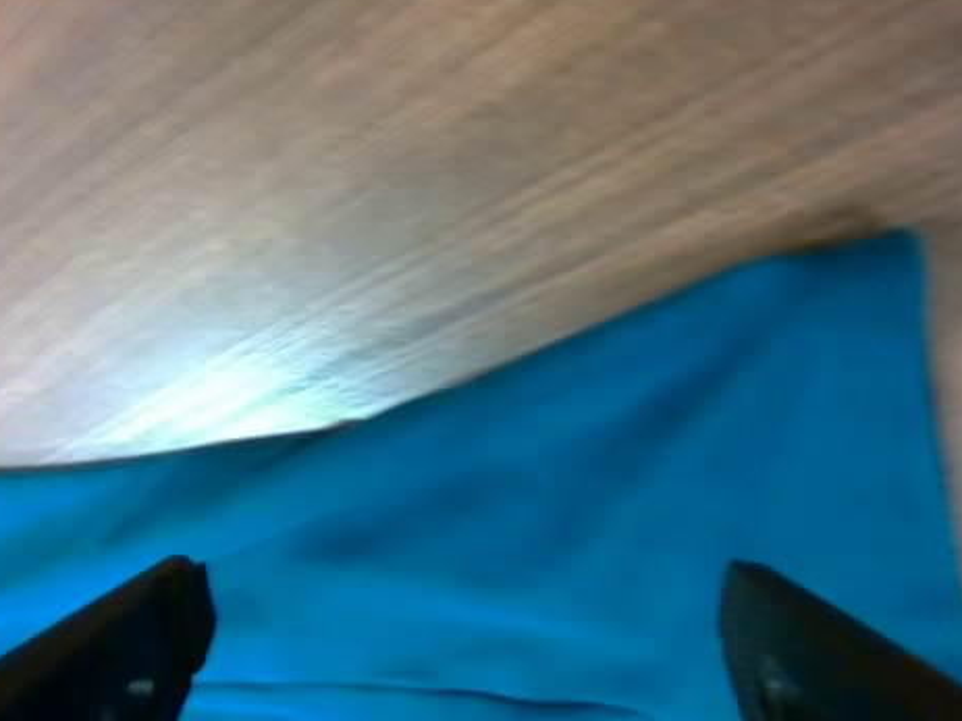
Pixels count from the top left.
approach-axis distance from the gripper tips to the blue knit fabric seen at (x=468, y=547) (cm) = 10.5
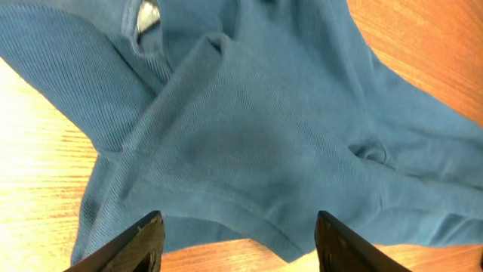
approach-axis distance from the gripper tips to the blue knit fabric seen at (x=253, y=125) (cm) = 7.8
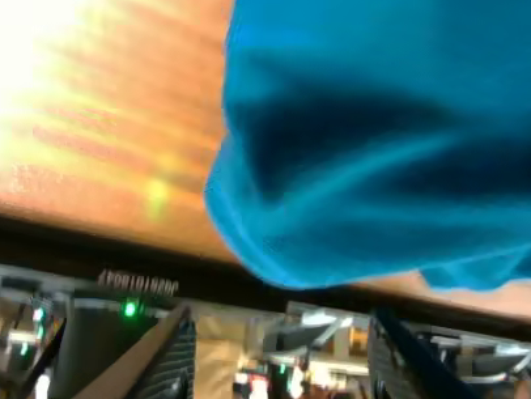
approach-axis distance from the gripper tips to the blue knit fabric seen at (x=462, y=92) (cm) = 2.7
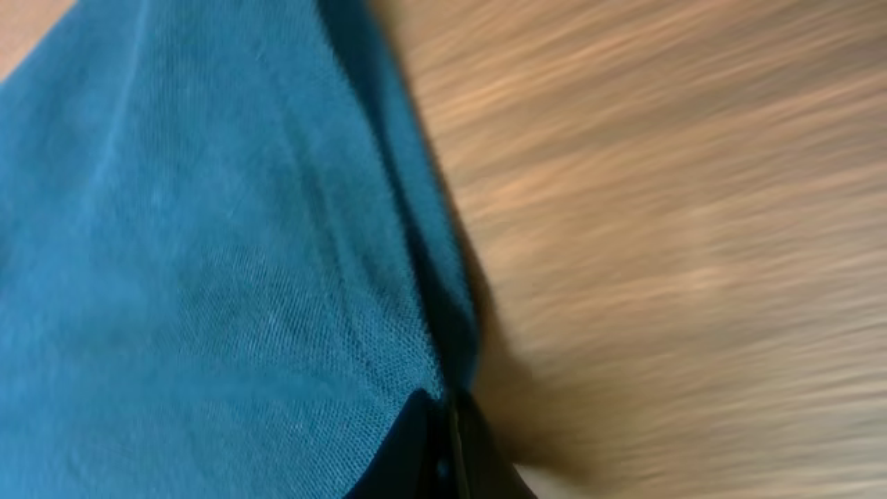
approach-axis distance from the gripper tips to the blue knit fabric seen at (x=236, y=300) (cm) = 3.0
